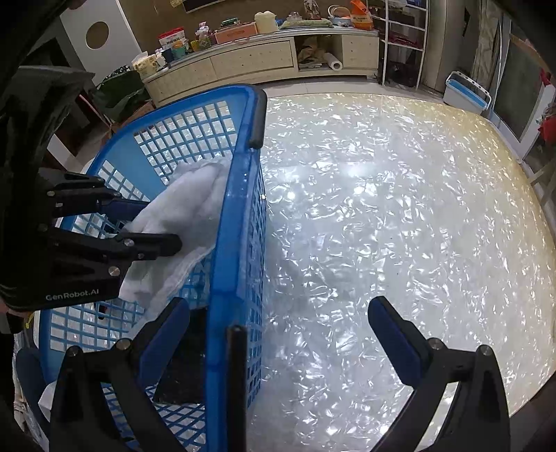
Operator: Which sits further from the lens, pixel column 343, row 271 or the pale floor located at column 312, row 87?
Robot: The pale floor located at column 312, row 87.
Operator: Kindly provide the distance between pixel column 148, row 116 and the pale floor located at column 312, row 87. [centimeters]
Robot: 133.0 cm.
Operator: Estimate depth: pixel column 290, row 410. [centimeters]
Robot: 13.7 cm.
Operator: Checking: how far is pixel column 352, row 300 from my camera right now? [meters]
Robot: 0.175 m.
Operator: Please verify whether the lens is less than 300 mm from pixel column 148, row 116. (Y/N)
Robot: Y.
